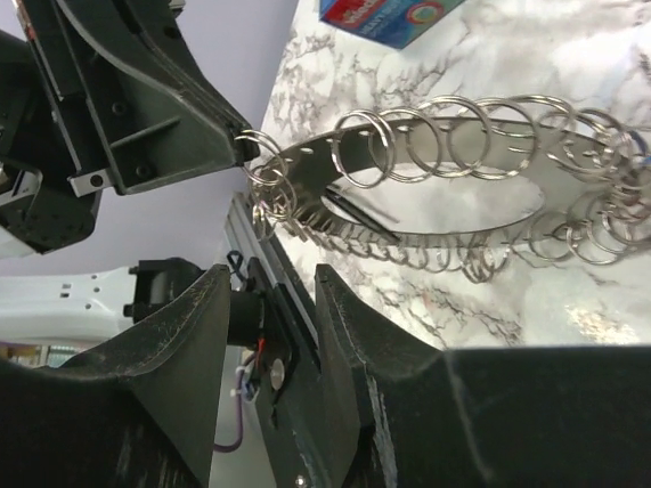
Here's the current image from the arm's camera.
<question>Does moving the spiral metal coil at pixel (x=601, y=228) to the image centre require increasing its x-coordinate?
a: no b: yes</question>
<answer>a</answer>
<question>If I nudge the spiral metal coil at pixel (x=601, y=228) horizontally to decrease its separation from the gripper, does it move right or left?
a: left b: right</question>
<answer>a</answer>
